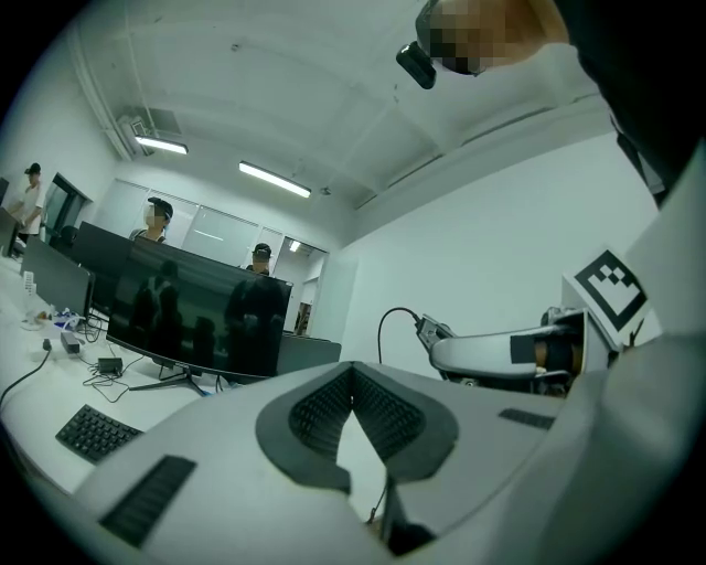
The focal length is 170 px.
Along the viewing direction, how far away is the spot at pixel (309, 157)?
about 244 cm

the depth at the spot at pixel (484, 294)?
about 101 cm

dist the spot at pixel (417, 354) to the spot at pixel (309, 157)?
about 328 cm

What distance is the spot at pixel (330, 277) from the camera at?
about 322 cm

